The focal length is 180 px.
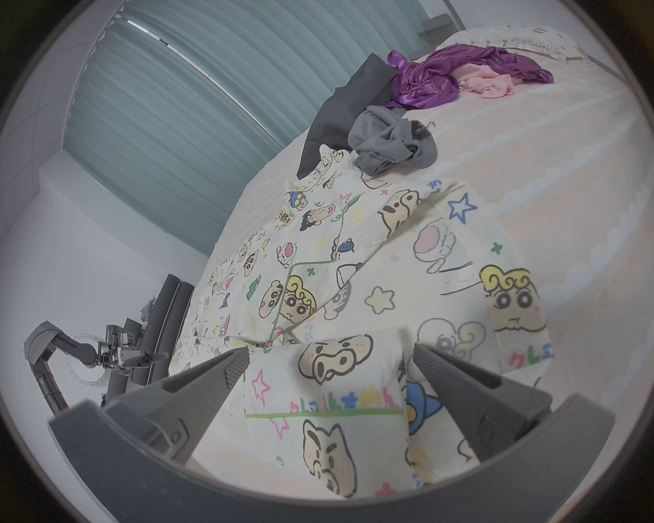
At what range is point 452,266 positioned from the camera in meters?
0.107

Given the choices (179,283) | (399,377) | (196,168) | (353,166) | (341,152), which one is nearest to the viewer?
(399,377)

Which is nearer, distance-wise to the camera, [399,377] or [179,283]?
[399,377]

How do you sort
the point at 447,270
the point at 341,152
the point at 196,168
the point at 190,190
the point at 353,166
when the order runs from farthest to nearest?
1. the point at 190,190
2. the point at 196,168
3. the point at 341,152
4. the point at 353,166
5. the point at 447,270

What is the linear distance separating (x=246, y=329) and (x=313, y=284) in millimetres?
126

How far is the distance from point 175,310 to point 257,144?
5.814ft

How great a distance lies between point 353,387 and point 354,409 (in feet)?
0.039

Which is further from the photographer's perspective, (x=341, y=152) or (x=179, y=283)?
(x=179, y=283)

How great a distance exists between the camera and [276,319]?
0.167 meters

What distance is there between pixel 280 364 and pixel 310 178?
0.342 m

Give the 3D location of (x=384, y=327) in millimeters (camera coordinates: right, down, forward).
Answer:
(41, 47, 118)

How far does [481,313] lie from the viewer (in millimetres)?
79

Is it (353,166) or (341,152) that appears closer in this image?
(353,166)

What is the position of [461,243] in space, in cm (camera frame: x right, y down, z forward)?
(9.6, -1.3, 10.7)

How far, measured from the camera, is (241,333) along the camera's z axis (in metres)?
0.211

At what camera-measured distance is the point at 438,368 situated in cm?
6.4

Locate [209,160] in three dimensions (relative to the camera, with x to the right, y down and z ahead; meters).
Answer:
(-1.052, -0.909, 1.259)

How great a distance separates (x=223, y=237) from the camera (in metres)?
0.723

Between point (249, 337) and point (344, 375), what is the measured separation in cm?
15.4

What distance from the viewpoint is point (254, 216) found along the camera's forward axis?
51.2 centimetres

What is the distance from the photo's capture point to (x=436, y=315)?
0.100m

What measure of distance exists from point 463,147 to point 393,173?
9.2 centimetres

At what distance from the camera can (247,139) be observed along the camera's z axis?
3.877 feet
